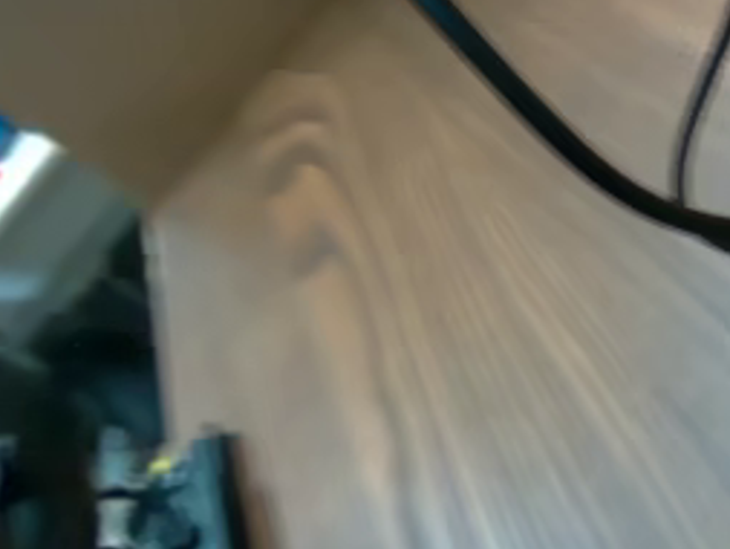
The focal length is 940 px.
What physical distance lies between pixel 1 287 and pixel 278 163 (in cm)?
185.6

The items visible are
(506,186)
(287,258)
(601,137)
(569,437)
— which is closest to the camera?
(569,437)

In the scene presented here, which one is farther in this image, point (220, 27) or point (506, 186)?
point (220, 27)

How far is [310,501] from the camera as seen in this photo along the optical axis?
0.519 meters

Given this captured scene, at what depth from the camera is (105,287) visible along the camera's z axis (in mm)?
2512

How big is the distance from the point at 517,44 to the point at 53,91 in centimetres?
47.0

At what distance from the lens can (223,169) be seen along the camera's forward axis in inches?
34.00

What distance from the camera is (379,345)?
53.9cm

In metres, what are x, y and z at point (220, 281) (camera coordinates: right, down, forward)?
(-0.110, 0.005, 0.741)

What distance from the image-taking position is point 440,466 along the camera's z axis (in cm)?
45.3

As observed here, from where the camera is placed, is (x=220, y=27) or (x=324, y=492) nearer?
(x=324, y=492)

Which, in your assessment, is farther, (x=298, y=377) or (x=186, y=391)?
(x=186, y=391)

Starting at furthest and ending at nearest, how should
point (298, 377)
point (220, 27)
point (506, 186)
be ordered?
point (220, 27), point (298, 377), point (506, 186)

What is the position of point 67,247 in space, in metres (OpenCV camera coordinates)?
(-0.743, -0.073, 2.426)

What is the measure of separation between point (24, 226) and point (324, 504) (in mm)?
2037

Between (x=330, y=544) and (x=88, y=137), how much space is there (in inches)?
21.37

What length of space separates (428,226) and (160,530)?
0.233m

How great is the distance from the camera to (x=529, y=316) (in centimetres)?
45.5

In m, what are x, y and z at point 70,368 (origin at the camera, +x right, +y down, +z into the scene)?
(-0.760, 0.240, 2.526)

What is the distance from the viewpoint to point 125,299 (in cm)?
253.8

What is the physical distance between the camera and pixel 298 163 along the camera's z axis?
0.743 m

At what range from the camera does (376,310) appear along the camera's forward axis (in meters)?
0.560

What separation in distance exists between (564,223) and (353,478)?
6.78 inches
